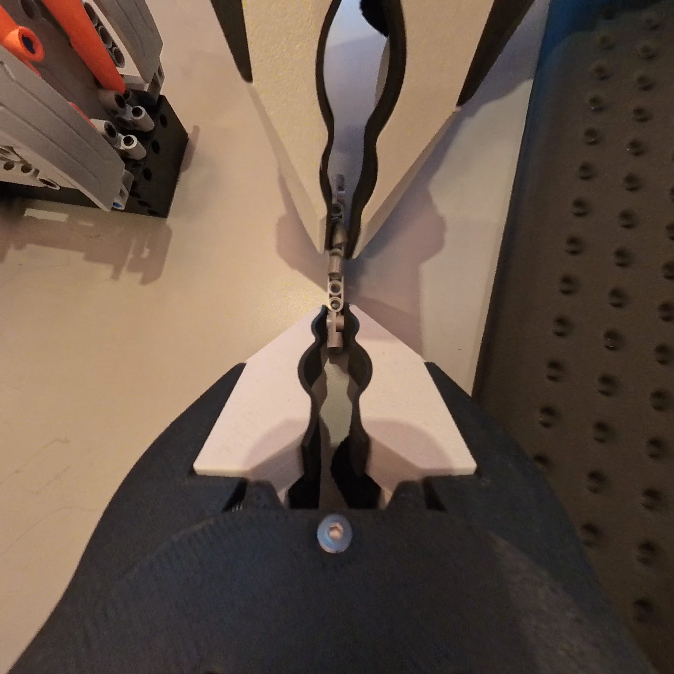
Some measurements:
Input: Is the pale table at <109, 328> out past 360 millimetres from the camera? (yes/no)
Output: no
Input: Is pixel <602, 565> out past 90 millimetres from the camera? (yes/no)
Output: yes
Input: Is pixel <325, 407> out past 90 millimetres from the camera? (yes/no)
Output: yes
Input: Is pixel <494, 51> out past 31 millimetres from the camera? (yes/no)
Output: yes
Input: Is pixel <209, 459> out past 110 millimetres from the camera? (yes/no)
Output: no
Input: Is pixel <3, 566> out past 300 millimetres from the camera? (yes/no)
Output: no
